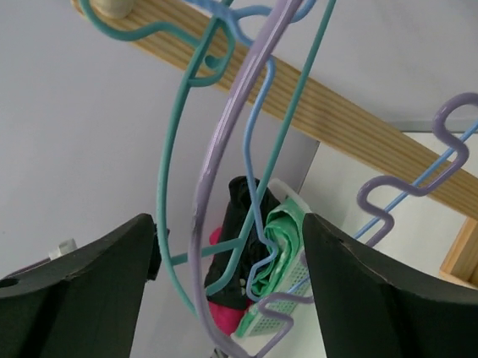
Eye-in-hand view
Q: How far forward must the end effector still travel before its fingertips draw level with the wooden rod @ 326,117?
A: approx. 0.162 m
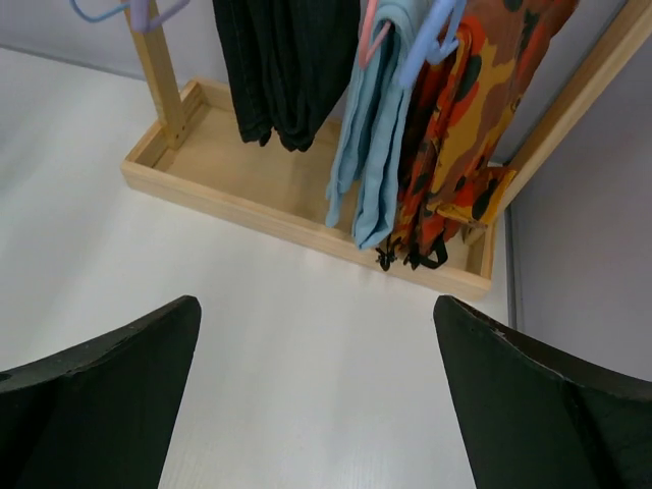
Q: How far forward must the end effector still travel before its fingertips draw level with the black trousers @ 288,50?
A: approx. 0.306 m
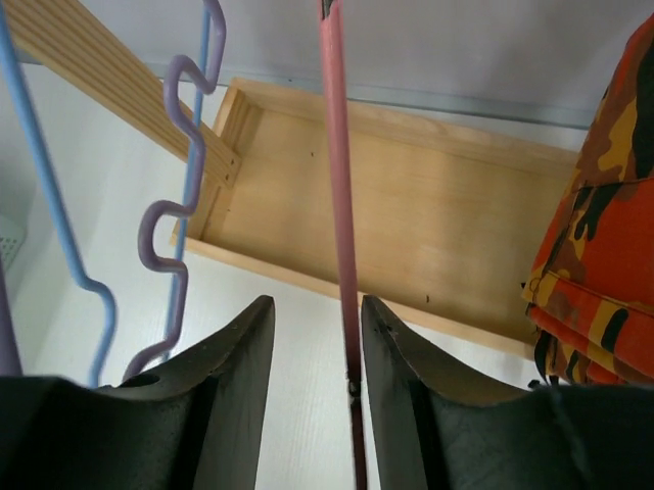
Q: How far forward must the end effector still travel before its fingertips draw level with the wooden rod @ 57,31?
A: approx. 0.193 m
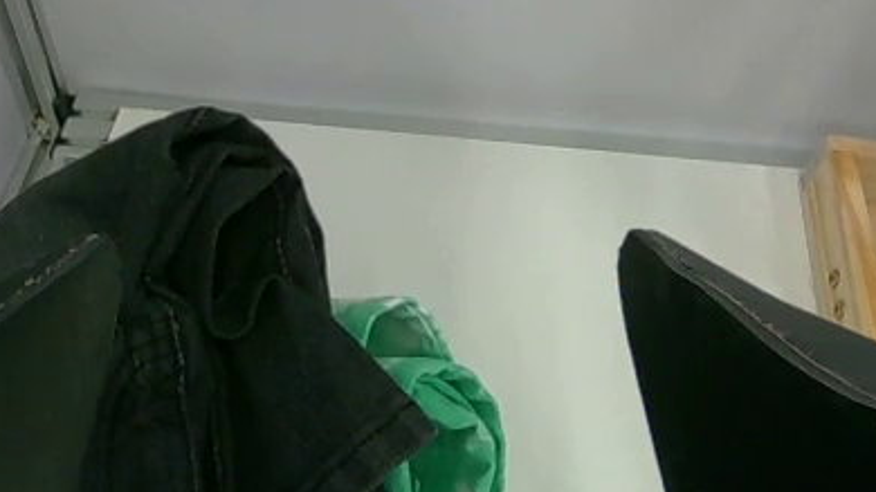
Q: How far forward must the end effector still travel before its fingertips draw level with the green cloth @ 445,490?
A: approx. 0.035 m
